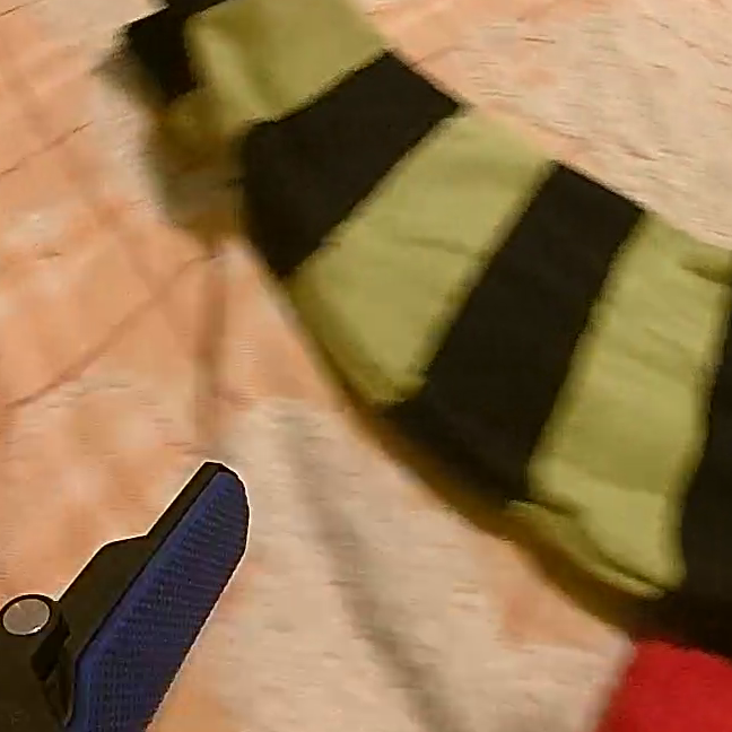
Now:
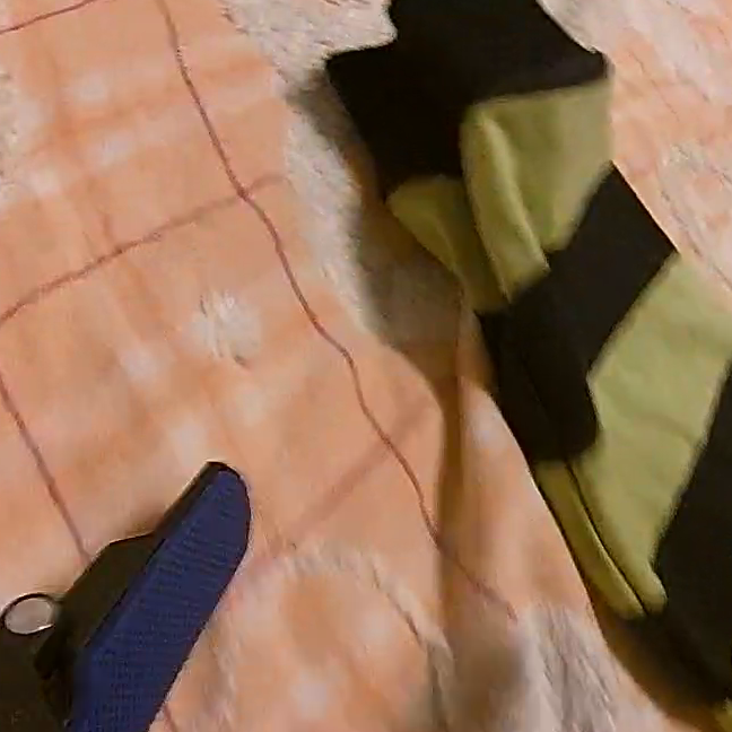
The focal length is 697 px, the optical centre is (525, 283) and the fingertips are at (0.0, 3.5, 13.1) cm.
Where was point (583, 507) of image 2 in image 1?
[337, 322]
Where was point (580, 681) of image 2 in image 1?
[317, 463]
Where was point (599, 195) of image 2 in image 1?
[361, 73]
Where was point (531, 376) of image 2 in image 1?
[273, 219]
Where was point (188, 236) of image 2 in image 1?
[12, 180]
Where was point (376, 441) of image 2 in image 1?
[148, 293]
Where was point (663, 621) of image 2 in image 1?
[422, 413]
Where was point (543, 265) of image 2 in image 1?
[256, 123]
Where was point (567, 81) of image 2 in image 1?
out of view
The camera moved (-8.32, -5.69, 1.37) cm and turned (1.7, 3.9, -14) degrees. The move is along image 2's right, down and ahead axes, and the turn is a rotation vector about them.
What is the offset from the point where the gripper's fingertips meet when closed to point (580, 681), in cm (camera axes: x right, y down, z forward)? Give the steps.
Match in image 1: (317, 463)
Lens distortion: significant, but it mostly cancels in the depth
Corrected for the turn = (317, 463) rotated by (-1.7, -3.9, 14) degrees = (221, 426)
Shift in x = 221 - 580 = -359 px
Pixels from centre = 221 - 525 = -304 px
Depth = (focal length * move right - pixels from centre * move ahead) / shift = (697 * (-8.32) - (-304) * 1.37) / (-359) = (-5799.04 - (-416.48)) / (-359) = -5382.56 / (-359) = 15.0 cm
Right of the camera ≈ 1.3 cm
Down from the camera ≈ 9.8 cm
Offset = (right, down, depth) - fingertips = (1.3, 9.8, 15.0) - (0.0, 3.5, 13.1) = (1.3, 6.3, 1.9) cm
Between the fingers? no
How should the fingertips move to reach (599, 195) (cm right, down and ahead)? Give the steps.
Match in image 1: (361, 73)
Lens distortion: small
Corrected for the turn = (361, 73) rotated by (-1.7, -3.9, 14) degrees = (366, 53)
Shift in x = 366 - 599 = -233 px
Pixels from centre = 366 - 525 = -159 px
Depth = (focal length * move right - pixels from centre * move ahead) / shift = (697 * (-8.32) - (-159) * 1.37) / (-233) = (-5799.04 - (-217.83)) / (-233) = -5581.21 / (-233) = 24.0 cm
Right of the camera = (x - centre x) * depth / focal length = (599 - 525) * 24.0 / 697 = 2.5 cm
Down from the camera = (y - centre y) * depth / focal length = (195 - 283) * 24.0 / 697 = -3.0 cm
Offset = (right, down, depth) - fingertips = (2.5, -3.0, 24.0) - (0.0, 3.5, 13.1) = (2.5, -6.5, 10.9) cm
Between the fingers? no
